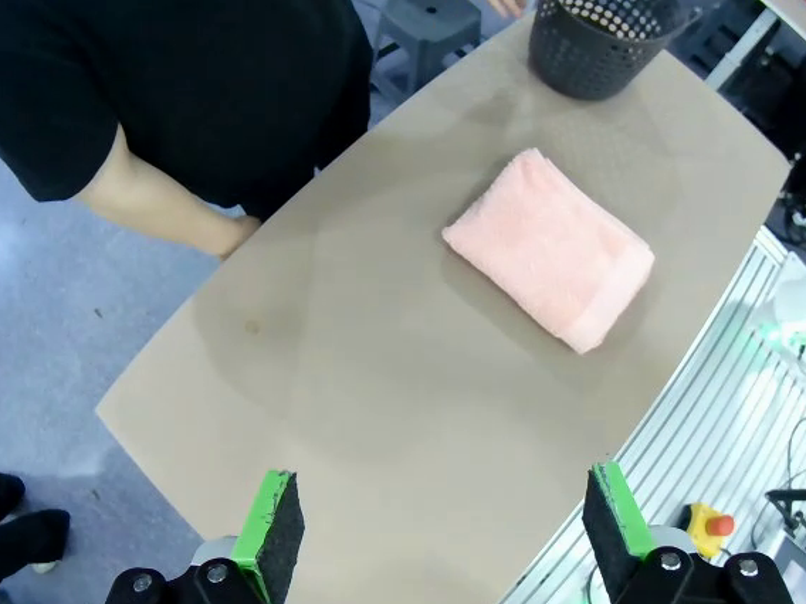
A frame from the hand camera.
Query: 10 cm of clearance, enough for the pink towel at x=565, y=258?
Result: No
